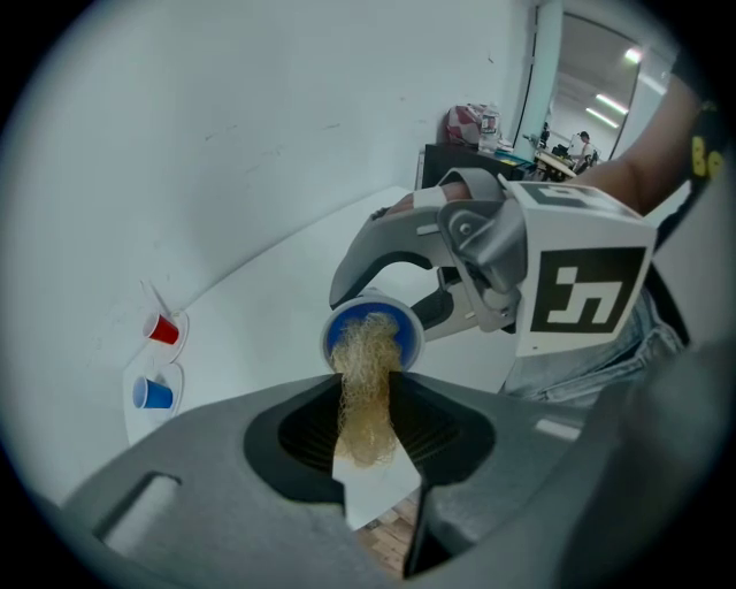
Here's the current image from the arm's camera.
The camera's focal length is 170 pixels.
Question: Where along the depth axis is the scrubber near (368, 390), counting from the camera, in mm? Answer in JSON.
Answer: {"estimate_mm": 93}

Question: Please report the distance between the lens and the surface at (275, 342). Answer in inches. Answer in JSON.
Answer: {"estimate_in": 12.3}

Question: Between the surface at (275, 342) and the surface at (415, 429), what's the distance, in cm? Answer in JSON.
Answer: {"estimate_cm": 31.8}

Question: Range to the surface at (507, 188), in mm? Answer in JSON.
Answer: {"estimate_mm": 78}

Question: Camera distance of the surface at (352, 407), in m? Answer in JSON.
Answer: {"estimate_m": 0.083}

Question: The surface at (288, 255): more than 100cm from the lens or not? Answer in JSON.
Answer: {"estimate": false}

